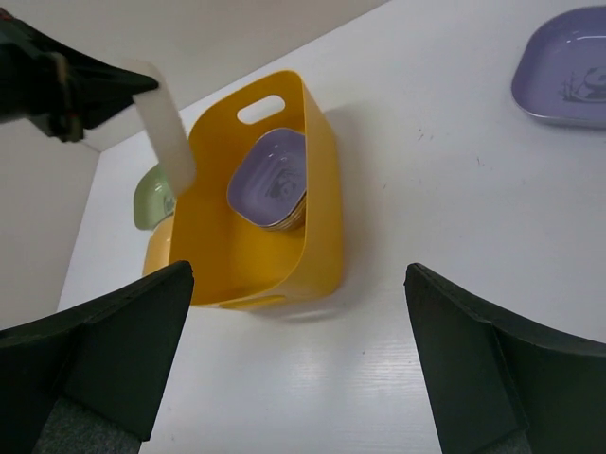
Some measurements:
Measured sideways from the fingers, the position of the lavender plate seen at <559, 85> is 29 cm right.
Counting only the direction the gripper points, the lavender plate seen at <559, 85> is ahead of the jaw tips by 31 cm.
